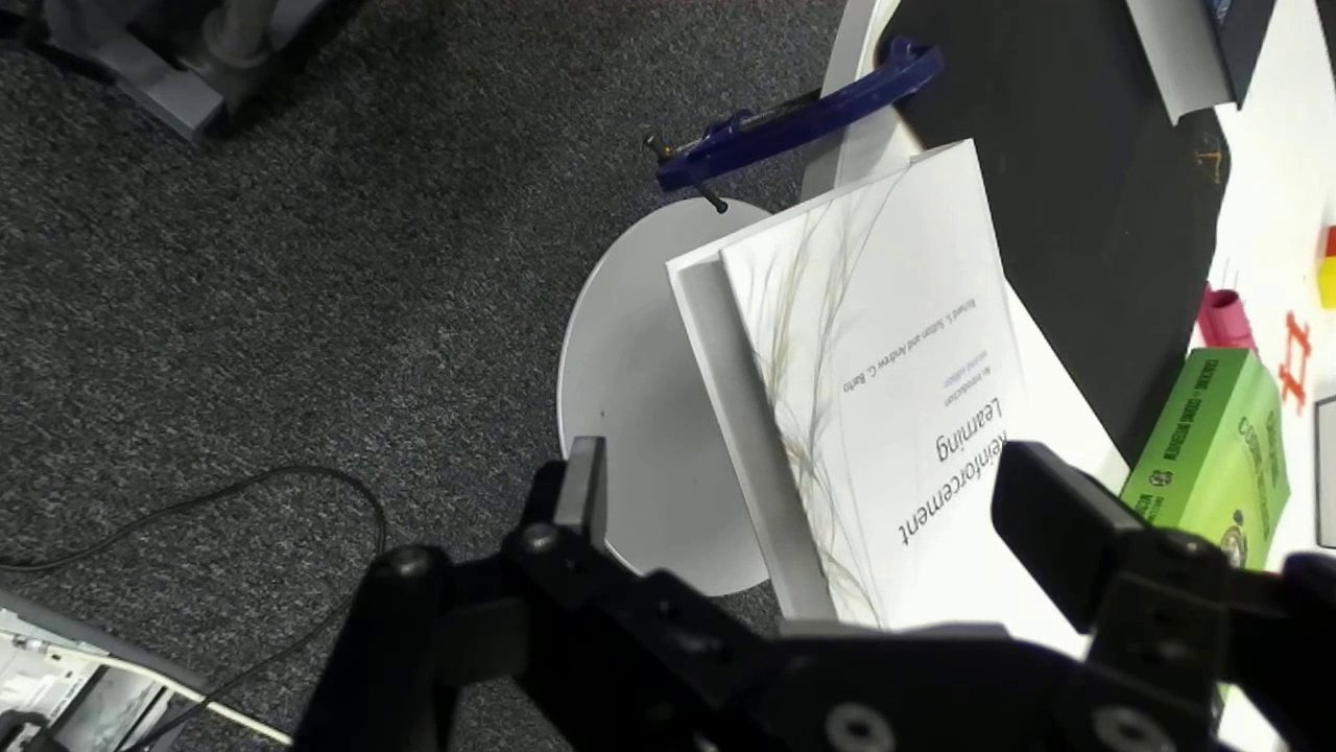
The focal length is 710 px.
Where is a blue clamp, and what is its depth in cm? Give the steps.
Pixel: (744, 139)
Edge pixels: (659, 185), (942, 64)
Size in pixels = √((942 - 659)² + (185 - 64)²) = 308 px
Real size ≈ 16.3 cm
Distance from the camera = focal length · real size / size in pixels = 710 · 16.3 / 308 = 37.6 cm
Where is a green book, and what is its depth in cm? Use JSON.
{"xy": [1208, 484], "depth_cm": 52.0}
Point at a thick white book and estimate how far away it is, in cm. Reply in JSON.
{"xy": [864, 273], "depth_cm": 30.2}
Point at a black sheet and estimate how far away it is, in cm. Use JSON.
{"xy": [1106, 179], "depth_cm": 52.2}
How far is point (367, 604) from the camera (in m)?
0.097
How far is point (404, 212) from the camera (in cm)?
94.2
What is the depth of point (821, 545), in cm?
28.6
